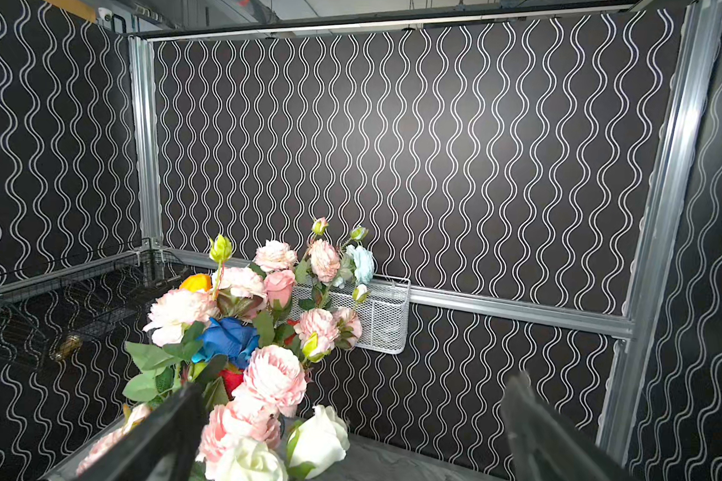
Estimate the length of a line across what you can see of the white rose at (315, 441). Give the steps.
True span ≈ 4.5 cm
Edges: (298, 427), (339, 460)
Apparent span = √((339 - 298)² + (460 - 427)²) = 53 px
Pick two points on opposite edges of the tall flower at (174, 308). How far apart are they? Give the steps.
True span ≈ 4.5 cm
Edges: (165, 294), (187, 328)
Apparent span = √((187 - 165)² + (328 - 294)²) = 40 px
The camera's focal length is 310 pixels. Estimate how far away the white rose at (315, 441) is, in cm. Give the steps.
Depth = focal length · true span / apparent span = 310 · 4.5 / 53 = 26.3 cm
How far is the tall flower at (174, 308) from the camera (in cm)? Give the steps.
Depth = focal length · true span / apparent span = 310 · 4.5 / 40 = 34.9 cm
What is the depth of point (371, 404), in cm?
81.5
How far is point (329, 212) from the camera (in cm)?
78.2
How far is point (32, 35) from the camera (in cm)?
61.2
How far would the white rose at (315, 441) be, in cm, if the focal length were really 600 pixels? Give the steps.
Depth = focal length · true span / apparent span = 600 · 4.5 / 53 = 50.9 cm
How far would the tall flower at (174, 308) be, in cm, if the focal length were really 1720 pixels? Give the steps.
Depth = focal length · true span / apparent span = 1720 · 4.5 / 40 = 193.5 cm
